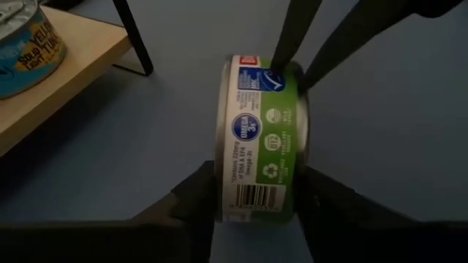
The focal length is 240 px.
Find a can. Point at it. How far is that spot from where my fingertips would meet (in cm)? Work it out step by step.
Where the fingertips would meet: at (257, 174), depth ≈ 11.0 cm
Can: at (262, 126), depth ≈ 8.9 cm
Ahead = object depth − fingertip depth = 8.9 − 11.0 = -2.1 cm
Right of the fingertips ≈ 0.0 cm
Down from the fingertips ≈ -2.2 cm
Straight-line distance = √(ahead² + right² + down²) = √((-2.1)² + 0.0² + (-2.2)²) = 3.0 cm
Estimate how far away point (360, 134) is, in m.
0.18
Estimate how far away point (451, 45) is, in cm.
23.4
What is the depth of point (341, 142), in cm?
17.5
